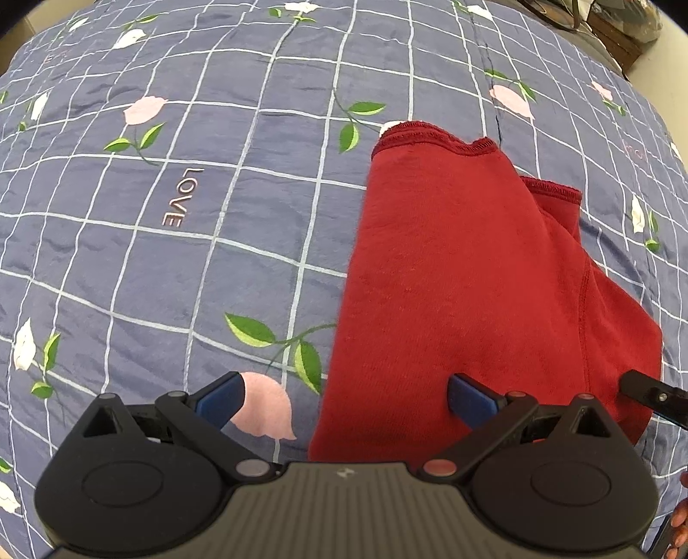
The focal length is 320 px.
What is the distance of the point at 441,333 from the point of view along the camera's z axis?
0.144 m

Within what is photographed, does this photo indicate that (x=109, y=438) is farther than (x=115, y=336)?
No

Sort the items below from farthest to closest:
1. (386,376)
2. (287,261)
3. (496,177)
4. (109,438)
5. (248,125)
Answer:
(248,125)
(287,261)
(496,177)
(386,376)
(109,438)

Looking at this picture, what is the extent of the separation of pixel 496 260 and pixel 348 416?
0.112 meters

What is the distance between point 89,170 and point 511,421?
365 mm

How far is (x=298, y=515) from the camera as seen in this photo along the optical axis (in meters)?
0.047

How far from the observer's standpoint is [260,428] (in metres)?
0.186

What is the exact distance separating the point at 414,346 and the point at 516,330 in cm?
6.1

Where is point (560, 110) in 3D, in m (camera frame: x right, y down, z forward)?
(0.252, -0.222, 0.263)

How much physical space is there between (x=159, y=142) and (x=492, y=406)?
31.3 centimetres

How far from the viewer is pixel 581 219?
240mm

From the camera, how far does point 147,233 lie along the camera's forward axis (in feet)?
0.680

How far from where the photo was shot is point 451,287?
151 millimetres

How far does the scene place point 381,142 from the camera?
0.593ft

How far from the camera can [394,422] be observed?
0.133 m

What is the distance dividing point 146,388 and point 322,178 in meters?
0.200

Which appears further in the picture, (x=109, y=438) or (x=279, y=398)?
(x=279, y=398)

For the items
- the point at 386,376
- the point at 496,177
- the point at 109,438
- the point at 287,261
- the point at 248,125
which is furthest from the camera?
the point at 248,125

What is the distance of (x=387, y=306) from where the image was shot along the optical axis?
0.148m

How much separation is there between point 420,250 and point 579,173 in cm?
25.1

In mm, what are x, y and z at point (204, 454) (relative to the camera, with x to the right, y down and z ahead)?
(-34, 37, 64)

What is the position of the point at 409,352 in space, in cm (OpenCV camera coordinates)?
(2.9, 2.4, 14.1)

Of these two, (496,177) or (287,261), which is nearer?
(496,177)
